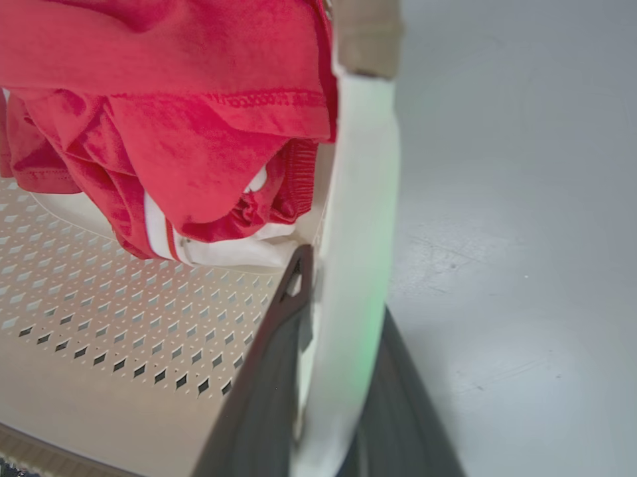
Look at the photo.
(1) The spot at pixel (473, 299) and the spot at pixel (541, 84): which one is nearer to the camera? Reply in plain English.
Solution: I'd say the spot at pixel (541, 84).
(2) Say which is nearer to the lens: the spot at pixel (539, 106) or the spot at pixel (522, 382). Reply in plain English.
Solution: The spot at pixel (539, 106) is in front.
(3) How much distance separates the camera from the spot at pixel (441, 358)? Reply in plain English.
Solution: About 0.343 m from the camera.
(4) How far is the spot at pixel (473, 299) away from the spot at pixel (541, 84)? Reply in plain English.
Solution: Close to 0.182 m.
(5) What's the distance to the spot at pixel (549, 57) from the camera position? Reply in plain English.
Solution: That's 0.214 m.
(6) Tell me how far into the scene the spot at pixel (160, 231) sits, measured from the camera. Reply in plain English.
Solution: Close to 0.189 m.
(7) dist the spot at pixel (160, 231) to the spot at pixel (441, 358)? Reply in plain English.
Solution: Just about 0.298 m.
